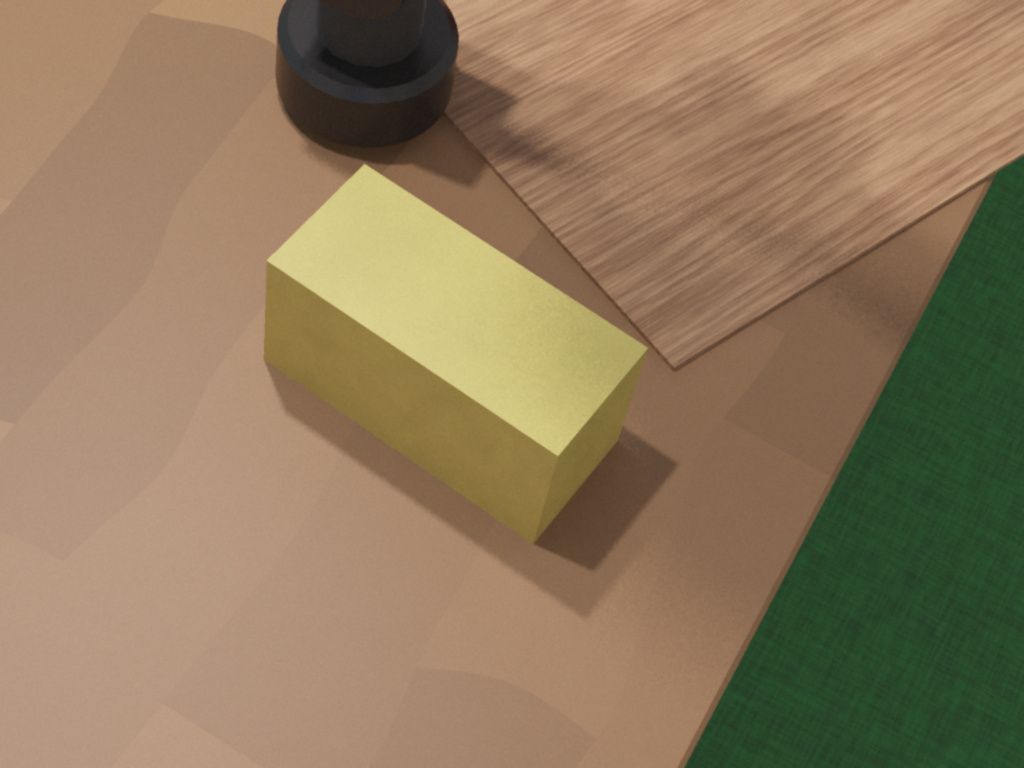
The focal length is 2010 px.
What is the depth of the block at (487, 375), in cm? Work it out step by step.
Physical span: about 13.7 cm
Edge pixels: (289, 239), (604, 455)
Span in pixels = sqrt((604 - 289)^2 + (455 - 239)^2) = 382 px
Distance from the camera = focal length * physical span / span in pixels = 2010 * 13.7 / 382 = 72.1 cm
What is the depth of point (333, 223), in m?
0.70
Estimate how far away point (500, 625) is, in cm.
69.8
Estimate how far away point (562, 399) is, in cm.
67.5
